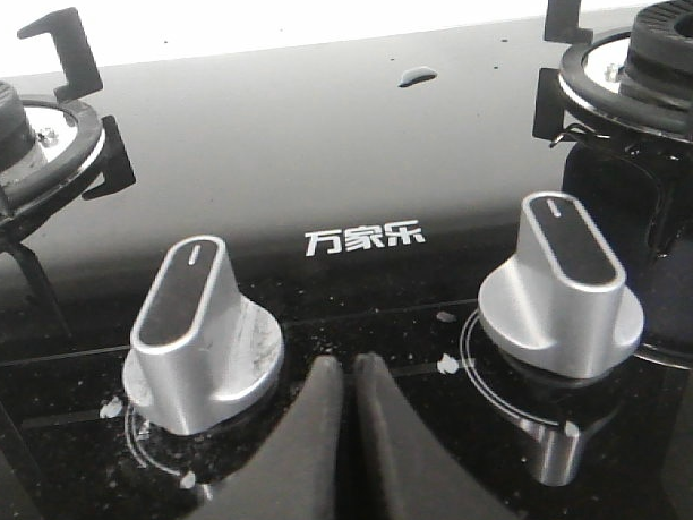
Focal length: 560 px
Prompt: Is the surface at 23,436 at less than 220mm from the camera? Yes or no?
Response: Yes.

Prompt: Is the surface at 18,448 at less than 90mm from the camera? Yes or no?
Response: No.

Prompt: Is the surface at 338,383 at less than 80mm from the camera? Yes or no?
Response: No.

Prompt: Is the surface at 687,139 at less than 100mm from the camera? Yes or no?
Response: No.

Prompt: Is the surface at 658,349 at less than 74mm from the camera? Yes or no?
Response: No.

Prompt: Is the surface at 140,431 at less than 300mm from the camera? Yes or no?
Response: Yes.

